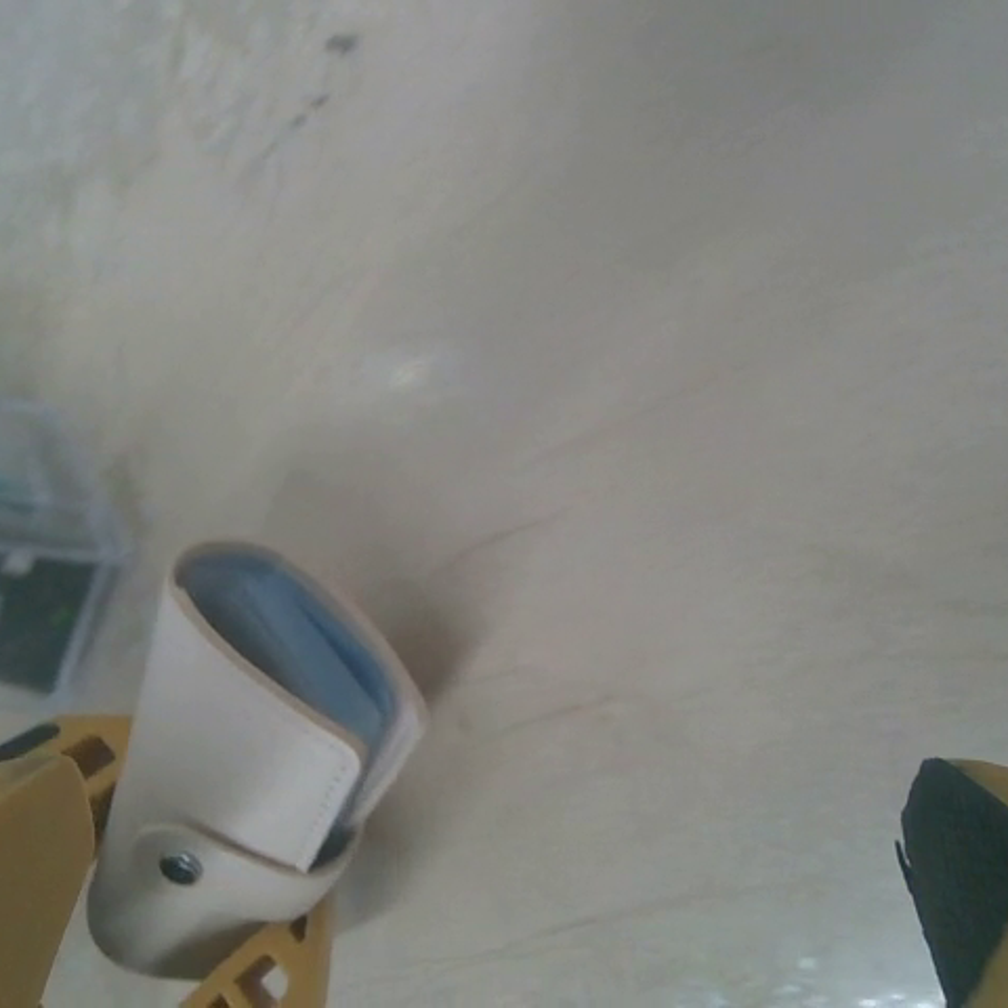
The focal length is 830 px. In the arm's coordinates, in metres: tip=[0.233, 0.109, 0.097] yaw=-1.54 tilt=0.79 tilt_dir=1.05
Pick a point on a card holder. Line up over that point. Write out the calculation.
Card holder: at (236, 788)
Where the gripper would land: (792, 645)
Gap right in the picture ≈ -0.093 m
Gap up in the picture ≈ -0.035 m
Picture right, in the arm's axes = (cos(yaw), sin(yaw)) = (cos(-1.54), sin(-1.54)) = (0.031, -1.000)
Picture up, in the arm's axes = (-sin(yaw), cos(yaw)) = (1.000, 0.031)
Move = gap right × picture right + gap up × picture up = -0.093 × (0.031, -1.000) + (-0.035) × (1.000, 0.031) = (-0.038, 0.092) m
Goal = tip + move = (0.233, 0.109) + (-0.038, 0.092) = (0.195, 0.201) m
Distance to move = √((-0.038)² + 0.092²) = 0.100 m
Already lined up (within 0.02 m)? 0.100 ≥ 0.02, so no
